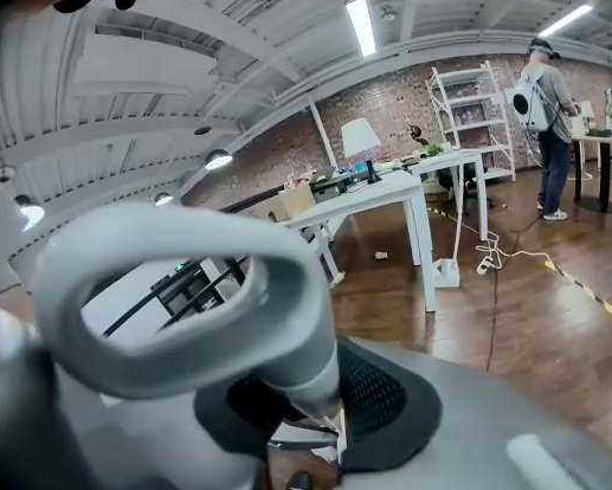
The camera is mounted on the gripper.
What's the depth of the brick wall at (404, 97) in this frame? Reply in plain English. Relative to the camera, the brick wall at (404, 97) sits at a depth of 244 centimetres.
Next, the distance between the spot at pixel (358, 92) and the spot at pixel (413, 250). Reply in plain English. The real-world distance between the spot at pixel (358, 92) and the spot at pixel (413, 250) is approximately 329 centimetres.
